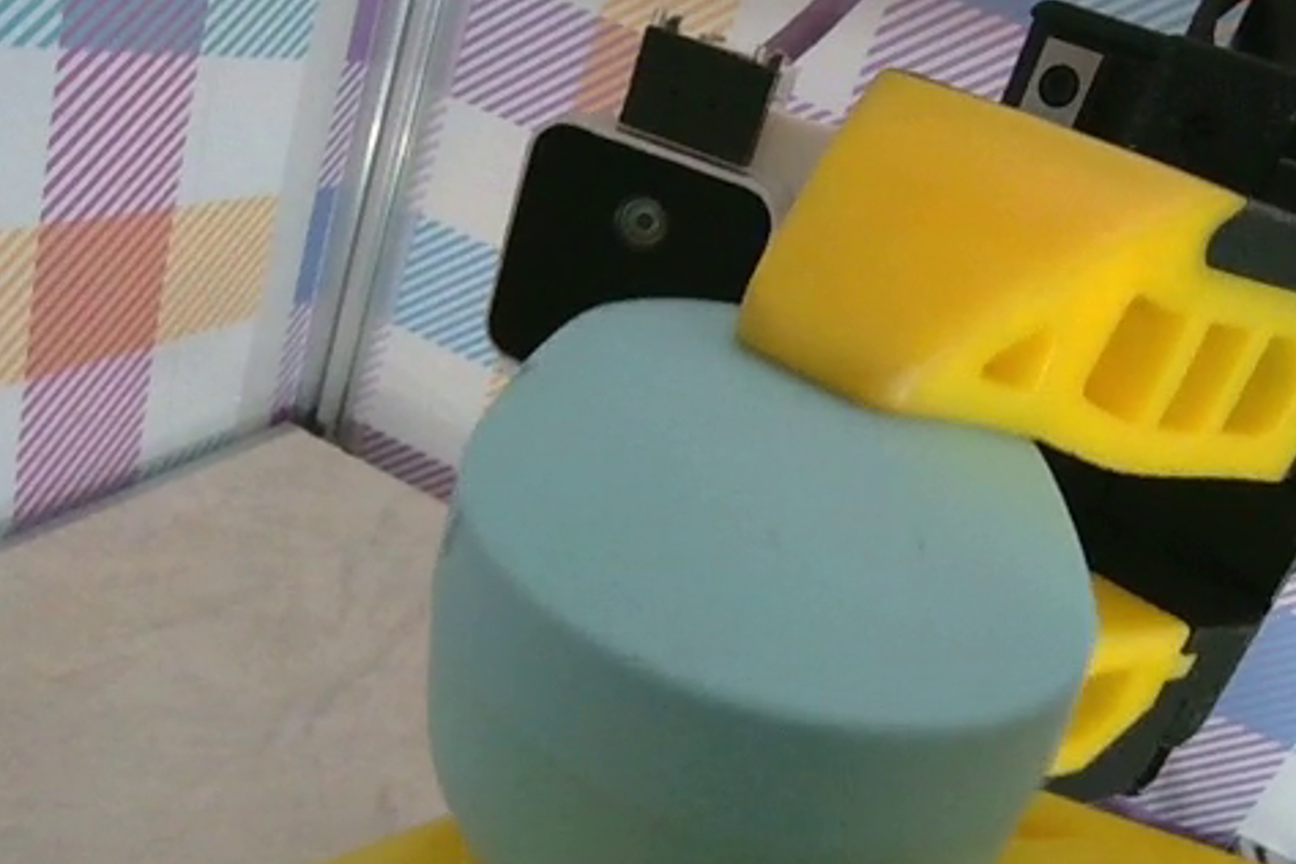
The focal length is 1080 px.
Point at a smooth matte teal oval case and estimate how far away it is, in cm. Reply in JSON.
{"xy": [761, 630], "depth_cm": 5.5}
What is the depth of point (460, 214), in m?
0.773
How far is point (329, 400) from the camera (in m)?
0.815
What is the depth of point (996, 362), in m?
0.081
